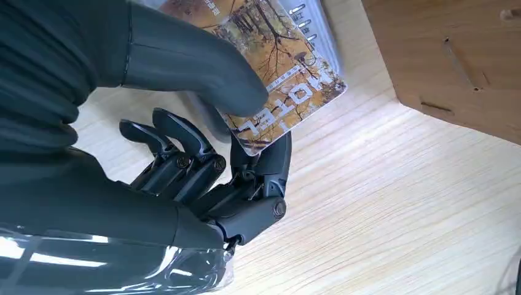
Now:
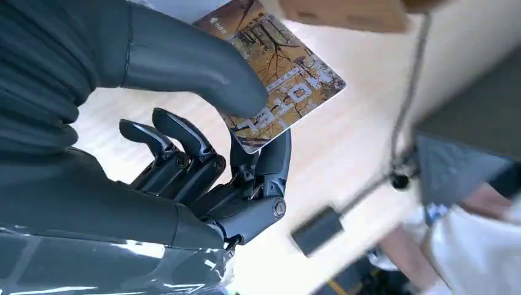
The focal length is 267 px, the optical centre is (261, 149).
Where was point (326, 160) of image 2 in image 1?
[417, 267]
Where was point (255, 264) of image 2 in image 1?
out of view
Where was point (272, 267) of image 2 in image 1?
out of view
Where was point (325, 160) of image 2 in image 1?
[417, 267]
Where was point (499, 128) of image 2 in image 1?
out of view
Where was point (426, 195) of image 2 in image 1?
out of view
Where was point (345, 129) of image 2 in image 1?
[450, 234]
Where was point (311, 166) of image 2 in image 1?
[397, 271]
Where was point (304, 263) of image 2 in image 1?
out of view
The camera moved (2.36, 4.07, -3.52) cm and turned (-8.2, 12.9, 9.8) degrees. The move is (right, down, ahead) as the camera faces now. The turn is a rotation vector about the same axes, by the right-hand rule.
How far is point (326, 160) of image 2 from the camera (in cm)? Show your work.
Same point in image 1: (417, 267)
Lens distortion: small
With the camera's turn undone = (417, 267) rotated by (8.2, -12.9, -9.8) degrees = (352, 196)
Disparity in y = 196 - 160 = 36 px
Pixels from centre = 196 - 149 = 47 px
Depth = (focal length · move down - pixels from centre · move ahead) / disparity = (267 · 4.07 - 47 · (-3.52)) / 36 = (1086.69 - (-165.44)) / 36 = 1252.13 / 36 = 34.8 cm
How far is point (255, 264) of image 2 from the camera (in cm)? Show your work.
Same point in image 1: out of view, so can't triangulate
Depth by eye ≈ 38.2 cm
